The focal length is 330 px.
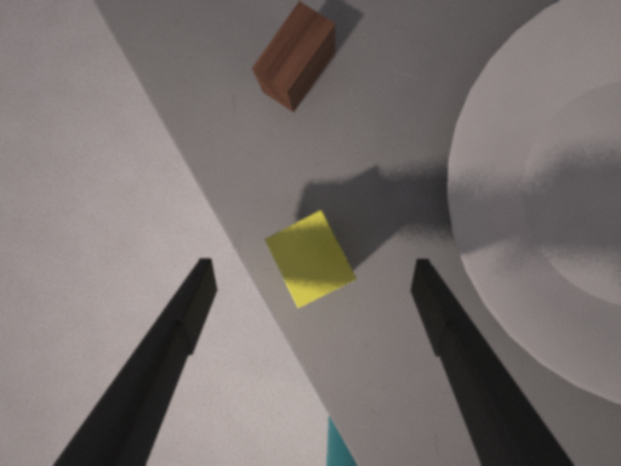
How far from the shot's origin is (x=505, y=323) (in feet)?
0.546

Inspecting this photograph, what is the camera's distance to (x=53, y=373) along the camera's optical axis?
3.721ft

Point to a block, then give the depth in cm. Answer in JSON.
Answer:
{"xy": [309, 259], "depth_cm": 15.2}

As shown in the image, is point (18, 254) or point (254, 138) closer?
point (254, 138)

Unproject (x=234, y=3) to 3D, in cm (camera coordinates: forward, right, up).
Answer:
(21.1, -4.9, 14.8)

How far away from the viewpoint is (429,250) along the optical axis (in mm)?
194

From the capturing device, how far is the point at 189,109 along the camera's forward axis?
0.210m

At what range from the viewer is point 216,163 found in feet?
0.678

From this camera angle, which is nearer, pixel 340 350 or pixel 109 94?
pixel 340 350

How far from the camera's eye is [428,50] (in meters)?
0.200

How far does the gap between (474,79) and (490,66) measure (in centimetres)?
2.4

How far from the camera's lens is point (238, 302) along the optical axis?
109.5 centimetres

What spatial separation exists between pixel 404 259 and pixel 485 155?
72 mm

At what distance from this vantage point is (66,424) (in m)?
1.122

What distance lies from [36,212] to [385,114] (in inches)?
55.48

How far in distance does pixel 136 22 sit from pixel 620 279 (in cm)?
33.2

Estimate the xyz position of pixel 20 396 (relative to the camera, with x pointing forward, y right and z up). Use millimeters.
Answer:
(1140, -1013, -569)
